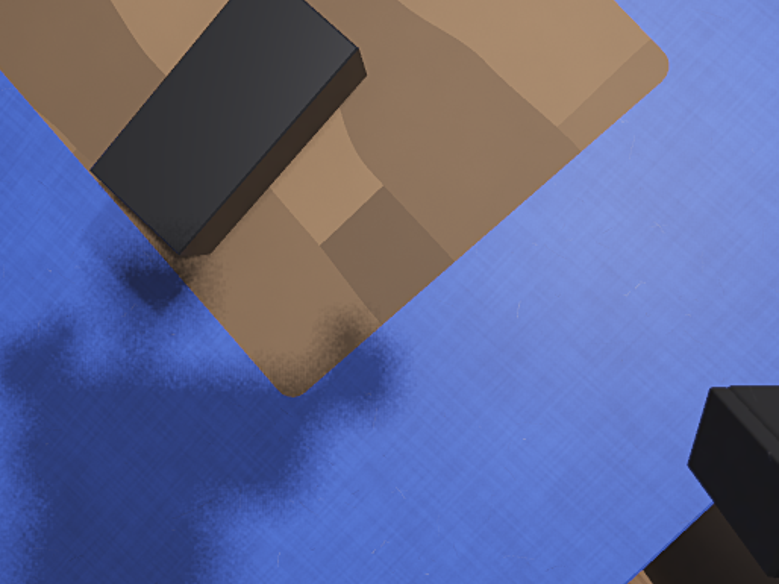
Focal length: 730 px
[INFO] TCP correction for the point at [719, 78] (cm): 16.3 right, 0.5 up
[INFO] approach-axis distance from the fingertips to the point at [719, 78] (cm): 22.1
[INFO] distance from fingertips to the box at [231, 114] (cm): 20.3
[INFO] the point at [43, 94] left-right relation to gripper: left
[INFO] the point at [43, 94] forward separation from fingertips along the gripper's axis (cm): 26.4
